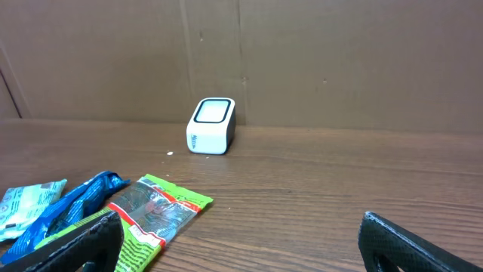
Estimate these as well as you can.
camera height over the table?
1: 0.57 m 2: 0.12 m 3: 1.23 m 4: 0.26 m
4

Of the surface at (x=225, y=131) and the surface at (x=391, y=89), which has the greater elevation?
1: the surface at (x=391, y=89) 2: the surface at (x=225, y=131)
1

